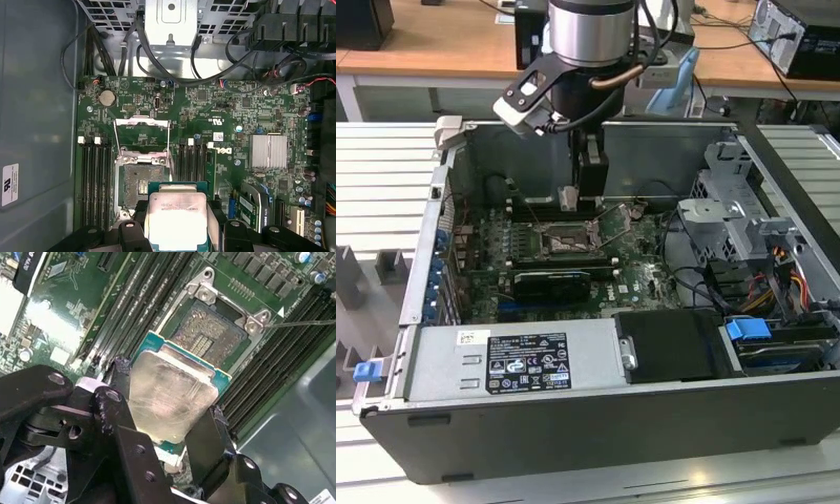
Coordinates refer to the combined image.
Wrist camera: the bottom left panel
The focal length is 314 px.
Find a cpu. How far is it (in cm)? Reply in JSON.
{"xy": [170, 395], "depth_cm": 14.6}
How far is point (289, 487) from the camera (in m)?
0.12
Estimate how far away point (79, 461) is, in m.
0.11
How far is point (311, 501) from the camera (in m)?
0.21
